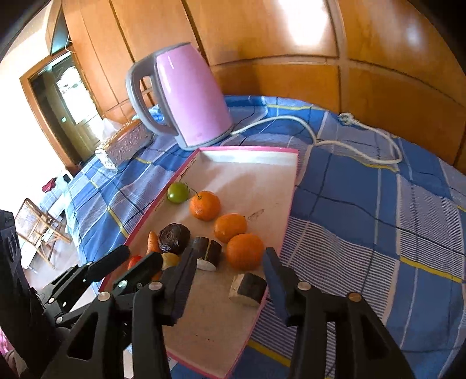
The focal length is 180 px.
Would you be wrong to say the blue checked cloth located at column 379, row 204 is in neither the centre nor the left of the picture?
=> no
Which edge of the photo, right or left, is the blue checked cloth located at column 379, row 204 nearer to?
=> right
